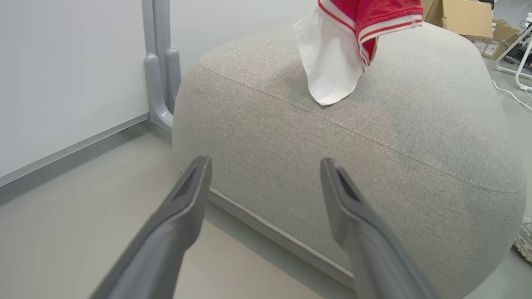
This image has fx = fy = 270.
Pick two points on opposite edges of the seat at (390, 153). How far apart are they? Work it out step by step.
Real span: about 52.1 cm
Opposite edges: (174, 110), (525, 181)
Span in pixels = sqrt((525 - 174)^2 + (181 - 110)^2) = 358 px
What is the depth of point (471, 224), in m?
0.32
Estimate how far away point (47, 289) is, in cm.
43.1
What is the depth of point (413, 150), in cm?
33.8
